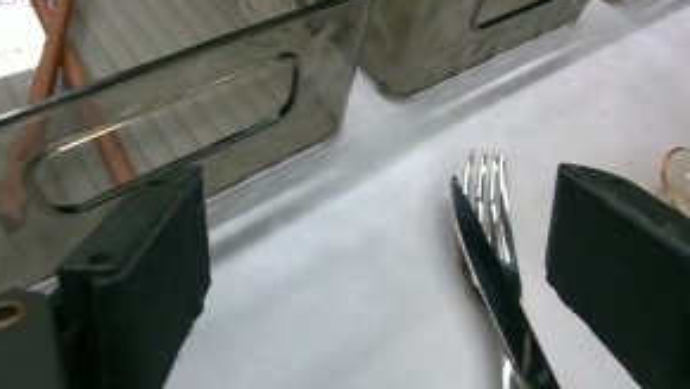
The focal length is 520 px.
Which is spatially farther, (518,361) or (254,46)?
(518,361)

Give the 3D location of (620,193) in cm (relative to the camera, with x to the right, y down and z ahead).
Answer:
(4.6, 0.0, 8.6)

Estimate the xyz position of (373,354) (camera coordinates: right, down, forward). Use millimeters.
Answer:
(9, 53, 174)

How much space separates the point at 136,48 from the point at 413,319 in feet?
0.555

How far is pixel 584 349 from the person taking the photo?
0.187m

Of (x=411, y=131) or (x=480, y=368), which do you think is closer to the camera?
(x=480, y=368)

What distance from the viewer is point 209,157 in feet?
0.565

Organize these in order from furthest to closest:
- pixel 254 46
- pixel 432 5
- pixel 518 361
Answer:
pixel 432 5 → pixel 518 361 → pixel 254 46

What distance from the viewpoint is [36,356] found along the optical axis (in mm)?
56

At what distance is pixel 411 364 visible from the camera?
0.175m

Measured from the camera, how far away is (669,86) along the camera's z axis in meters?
0.281

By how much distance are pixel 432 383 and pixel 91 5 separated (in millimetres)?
226

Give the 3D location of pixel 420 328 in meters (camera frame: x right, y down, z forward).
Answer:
(0.026, 0.046, 0.182)

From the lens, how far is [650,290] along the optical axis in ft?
0.255

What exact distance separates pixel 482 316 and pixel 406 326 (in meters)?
0.029

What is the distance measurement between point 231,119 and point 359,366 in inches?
4.30

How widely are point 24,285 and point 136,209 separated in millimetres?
111

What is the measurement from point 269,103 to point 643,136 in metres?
0.184

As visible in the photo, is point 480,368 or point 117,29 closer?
point 480,368

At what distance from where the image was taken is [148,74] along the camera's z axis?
4.99 inches

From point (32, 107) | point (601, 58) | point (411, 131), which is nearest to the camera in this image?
point (32, 107)

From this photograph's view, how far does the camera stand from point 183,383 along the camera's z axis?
0.525 feet

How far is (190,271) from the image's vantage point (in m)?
0.090
